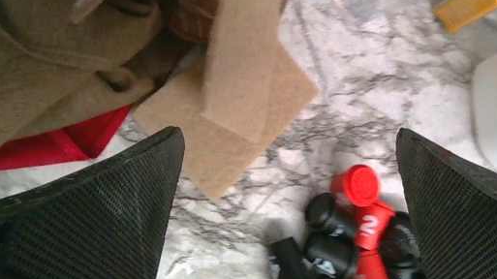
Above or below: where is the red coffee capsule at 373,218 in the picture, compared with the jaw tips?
below
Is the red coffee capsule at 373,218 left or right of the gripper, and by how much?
right: 0.079 meters
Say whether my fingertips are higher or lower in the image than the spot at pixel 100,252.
higher
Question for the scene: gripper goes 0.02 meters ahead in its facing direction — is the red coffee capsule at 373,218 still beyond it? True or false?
true
